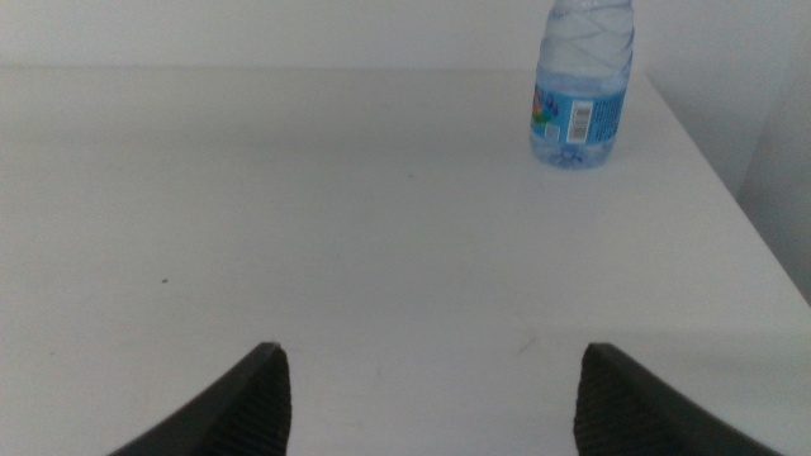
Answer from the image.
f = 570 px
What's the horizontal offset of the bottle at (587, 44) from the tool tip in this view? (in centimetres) Maybe 11.5cm right.
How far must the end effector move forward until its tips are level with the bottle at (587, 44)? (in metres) 0.308m from the fingertips.
